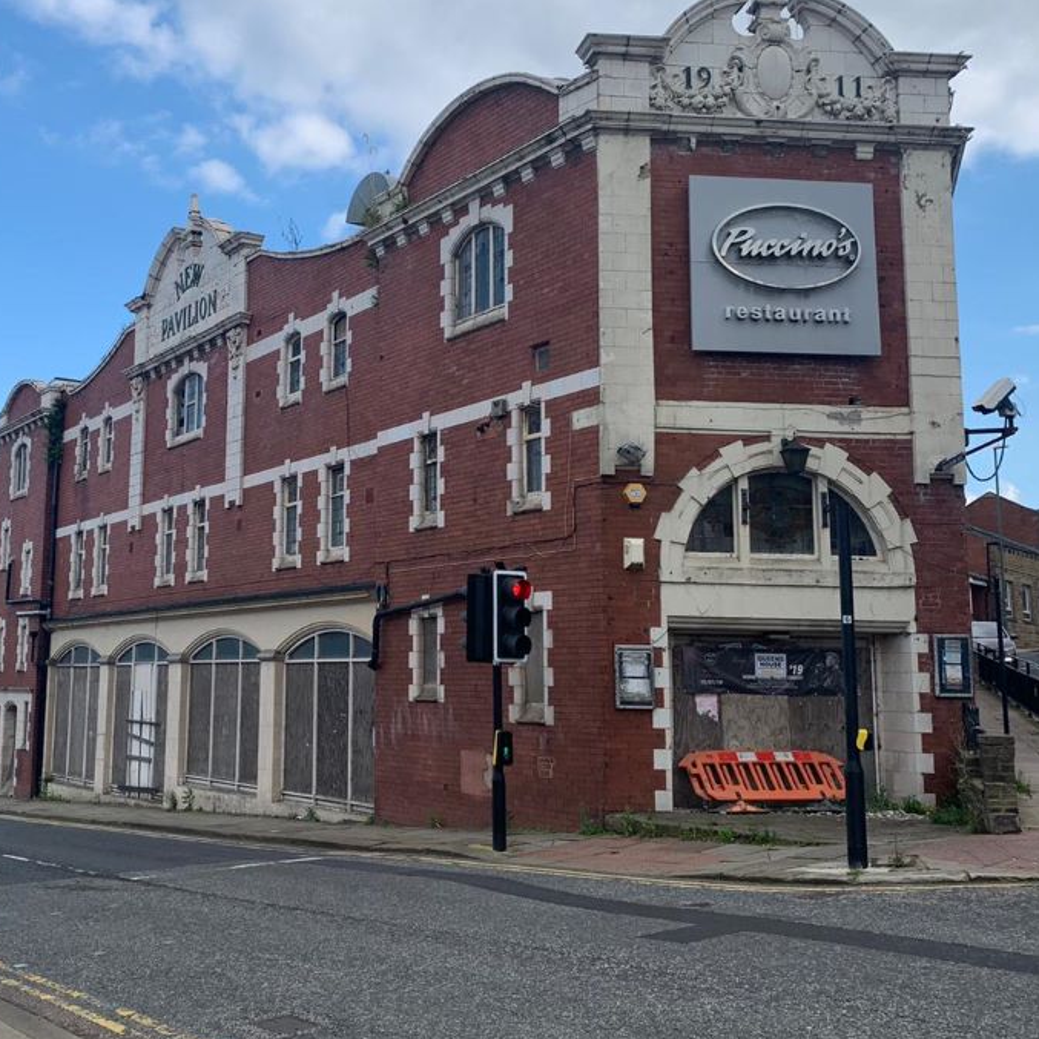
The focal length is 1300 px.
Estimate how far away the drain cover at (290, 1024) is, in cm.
777.7
